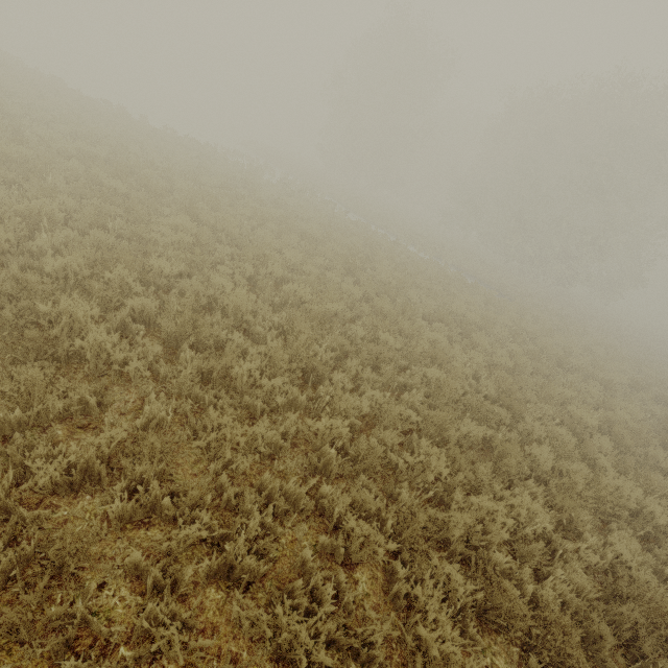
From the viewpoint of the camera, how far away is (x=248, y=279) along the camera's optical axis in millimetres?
8258

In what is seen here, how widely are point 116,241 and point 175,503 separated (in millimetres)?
5982

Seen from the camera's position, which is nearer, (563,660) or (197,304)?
(563,660)

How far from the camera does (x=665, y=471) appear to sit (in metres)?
8.00

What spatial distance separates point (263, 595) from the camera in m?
2.99

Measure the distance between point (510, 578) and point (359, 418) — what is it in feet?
9.10

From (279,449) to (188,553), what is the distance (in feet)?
4.87

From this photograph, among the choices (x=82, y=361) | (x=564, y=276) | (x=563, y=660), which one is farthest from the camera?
(x=564, y=276)

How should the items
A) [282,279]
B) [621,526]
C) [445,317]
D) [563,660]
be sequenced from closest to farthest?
[563,660], [621,526], [282,279], [445,317]

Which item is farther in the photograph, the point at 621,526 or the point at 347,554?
the point at 621,526

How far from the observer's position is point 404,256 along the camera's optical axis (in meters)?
16.3

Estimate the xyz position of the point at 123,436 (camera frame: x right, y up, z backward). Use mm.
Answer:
(-2221, -1086, -3527)

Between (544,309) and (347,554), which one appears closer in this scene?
(347,554)

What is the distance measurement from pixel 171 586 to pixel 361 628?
1627mm

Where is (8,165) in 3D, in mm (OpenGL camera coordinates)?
(-7993, 4144, -8211)

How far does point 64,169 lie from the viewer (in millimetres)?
9172

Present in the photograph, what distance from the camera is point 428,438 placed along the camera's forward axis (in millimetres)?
5539

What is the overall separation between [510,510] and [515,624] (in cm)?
153

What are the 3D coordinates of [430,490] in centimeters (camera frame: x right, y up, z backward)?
(135, -219, -468)

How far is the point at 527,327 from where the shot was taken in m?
14.0

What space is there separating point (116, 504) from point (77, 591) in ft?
1.96
